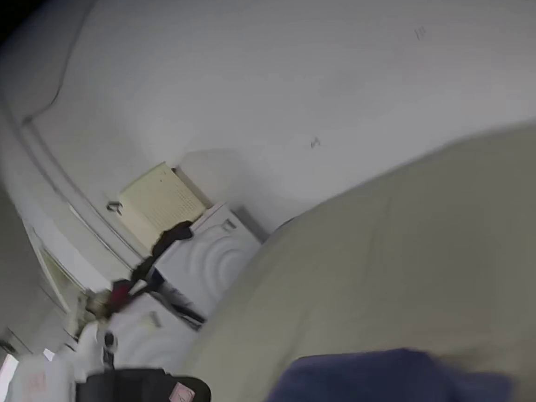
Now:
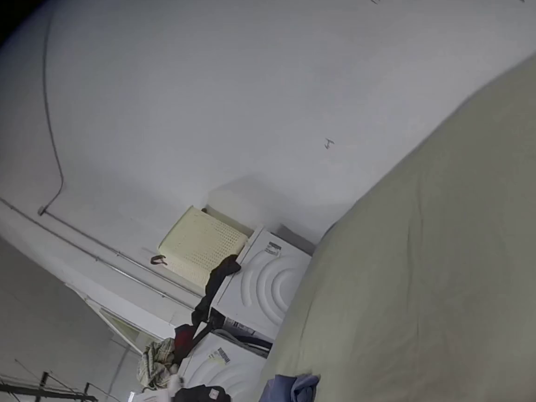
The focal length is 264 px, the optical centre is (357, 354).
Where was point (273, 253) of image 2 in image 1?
[227, 230]
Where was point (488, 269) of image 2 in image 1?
[441, 271]
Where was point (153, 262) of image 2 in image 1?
[109, 207]
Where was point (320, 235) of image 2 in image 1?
[276, 225]
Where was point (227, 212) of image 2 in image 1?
[194, 179]
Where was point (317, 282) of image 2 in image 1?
[267, 266]
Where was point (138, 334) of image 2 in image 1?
[69, 284]
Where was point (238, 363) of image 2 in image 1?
[168, 331]
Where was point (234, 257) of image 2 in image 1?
[189, 224]
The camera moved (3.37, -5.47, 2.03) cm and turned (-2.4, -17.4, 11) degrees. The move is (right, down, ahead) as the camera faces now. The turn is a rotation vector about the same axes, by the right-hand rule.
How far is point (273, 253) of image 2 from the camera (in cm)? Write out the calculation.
Same point in image 1: (227, 230)
Lens distortion: too large to triangulate
Estimated depth ≈ 131.0 cm
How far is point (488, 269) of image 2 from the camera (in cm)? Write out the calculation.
Same point in image 1: (441, 271)
Lens distortion: too large to triangulate
Estimated depth ≈ 23.6 cm
